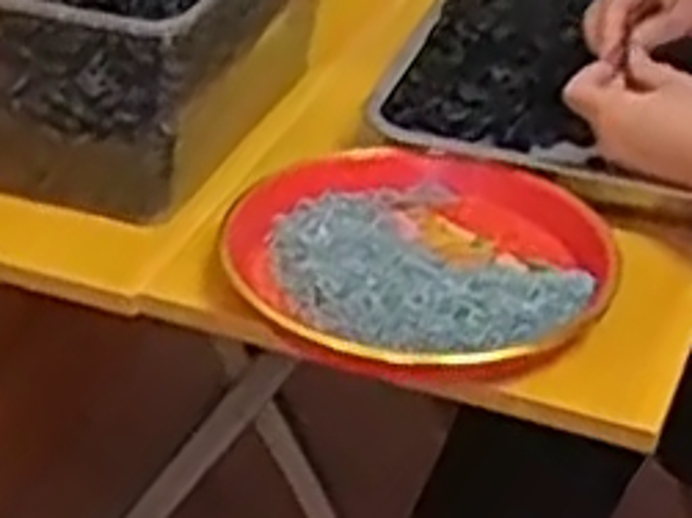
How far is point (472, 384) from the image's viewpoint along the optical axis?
84.3cm

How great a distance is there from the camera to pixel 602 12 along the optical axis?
1023mm

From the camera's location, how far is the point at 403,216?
3.190ft

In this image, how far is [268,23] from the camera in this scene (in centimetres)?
108.8

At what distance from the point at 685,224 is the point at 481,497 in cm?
23.2

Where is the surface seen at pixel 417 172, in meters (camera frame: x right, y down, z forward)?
(0.043, -0.054, 0.988)

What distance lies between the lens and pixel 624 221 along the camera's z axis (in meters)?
0.969

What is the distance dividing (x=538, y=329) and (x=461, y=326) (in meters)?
0.042

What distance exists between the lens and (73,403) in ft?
4.157

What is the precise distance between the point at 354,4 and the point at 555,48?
0.323 meters

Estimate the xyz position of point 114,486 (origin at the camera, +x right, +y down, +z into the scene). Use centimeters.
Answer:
(-19.4, 19.1, 130.3)

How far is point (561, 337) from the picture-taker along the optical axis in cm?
86.6

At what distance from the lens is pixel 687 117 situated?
95.5 cm

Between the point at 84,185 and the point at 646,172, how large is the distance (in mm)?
344

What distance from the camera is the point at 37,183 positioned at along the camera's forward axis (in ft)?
3.171

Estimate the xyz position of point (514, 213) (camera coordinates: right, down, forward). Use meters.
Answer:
(0.101, -0.027, 0.975)
